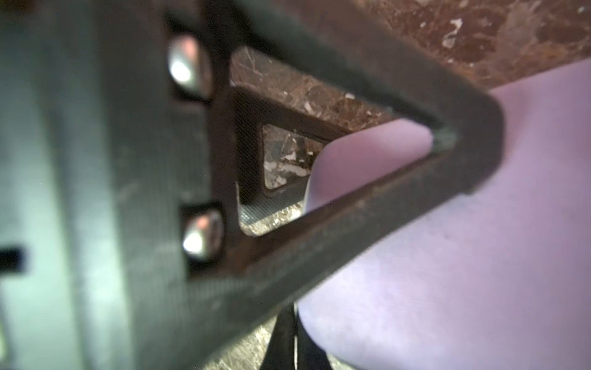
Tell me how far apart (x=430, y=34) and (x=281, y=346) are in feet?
0.476

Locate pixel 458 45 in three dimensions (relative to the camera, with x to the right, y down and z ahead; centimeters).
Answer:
(7.8, -6.4, 9.8)

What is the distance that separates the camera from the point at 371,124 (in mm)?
116

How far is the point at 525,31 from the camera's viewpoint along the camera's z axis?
0.281 ft

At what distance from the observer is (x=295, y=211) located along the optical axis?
0.138m

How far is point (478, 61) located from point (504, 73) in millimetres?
11

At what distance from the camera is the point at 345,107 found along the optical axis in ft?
0.410

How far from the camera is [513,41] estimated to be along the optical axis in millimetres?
88

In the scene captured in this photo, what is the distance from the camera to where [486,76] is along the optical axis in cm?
9.1

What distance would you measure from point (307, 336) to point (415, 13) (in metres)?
0.150

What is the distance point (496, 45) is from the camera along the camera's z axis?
0.296 feet

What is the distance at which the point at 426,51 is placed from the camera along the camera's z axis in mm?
105

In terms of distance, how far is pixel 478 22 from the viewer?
94 millimetres

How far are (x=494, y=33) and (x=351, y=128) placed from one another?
6.9 cm

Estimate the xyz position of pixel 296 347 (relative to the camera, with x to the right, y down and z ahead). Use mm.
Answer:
(1, 49, 70)

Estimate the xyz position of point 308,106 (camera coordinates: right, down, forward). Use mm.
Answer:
(11, -52, 139)
